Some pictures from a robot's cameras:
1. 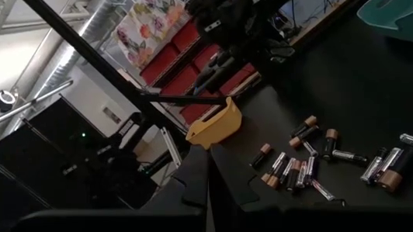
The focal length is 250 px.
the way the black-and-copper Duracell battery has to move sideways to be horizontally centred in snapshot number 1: left.
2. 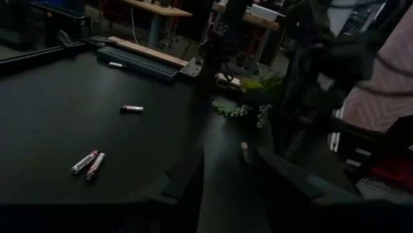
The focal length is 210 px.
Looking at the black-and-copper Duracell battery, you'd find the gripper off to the right in this shot.
